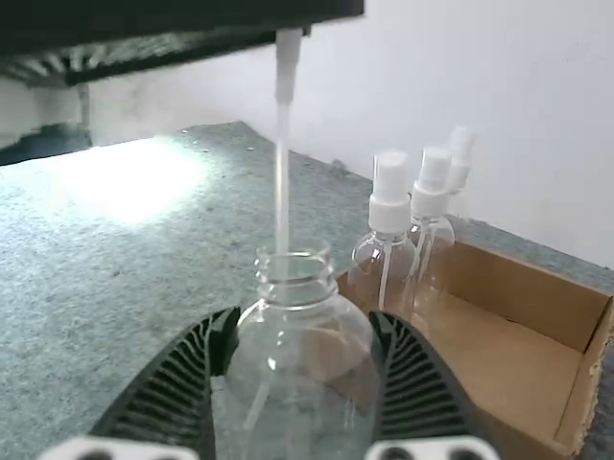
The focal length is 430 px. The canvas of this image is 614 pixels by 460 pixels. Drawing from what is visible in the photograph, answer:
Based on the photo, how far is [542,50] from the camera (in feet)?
1.297

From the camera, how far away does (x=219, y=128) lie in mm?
727

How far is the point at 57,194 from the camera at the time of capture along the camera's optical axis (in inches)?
19.22

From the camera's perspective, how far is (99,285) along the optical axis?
1.157 ft

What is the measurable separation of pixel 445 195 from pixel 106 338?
246 millimetres

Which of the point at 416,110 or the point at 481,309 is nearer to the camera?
the point at 481,309

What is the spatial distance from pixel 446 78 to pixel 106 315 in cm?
39.8

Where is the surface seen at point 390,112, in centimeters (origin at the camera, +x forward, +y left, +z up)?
(52.4, -9.0, 14.3)

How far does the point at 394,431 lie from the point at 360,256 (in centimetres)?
16.7

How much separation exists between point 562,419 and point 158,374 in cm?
26.1

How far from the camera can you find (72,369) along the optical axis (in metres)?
0.277

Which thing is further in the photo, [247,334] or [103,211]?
[103,211]

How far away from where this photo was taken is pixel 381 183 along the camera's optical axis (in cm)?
22.4

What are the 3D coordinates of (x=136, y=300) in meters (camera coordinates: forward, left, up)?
(0.338, 0.140, -0.054)

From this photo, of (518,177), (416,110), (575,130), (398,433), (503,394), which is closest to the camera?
(398,433)

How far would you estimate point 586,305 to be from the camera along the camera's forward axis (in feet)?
0.971

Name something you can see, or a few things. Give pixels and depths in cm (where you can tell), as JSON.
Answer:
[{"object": "box floor", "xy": [499, 346], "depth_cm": 31.4}, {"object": "clear open bottle", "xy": [298, 356]}]

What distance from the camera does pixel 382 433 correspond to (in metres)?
0.083
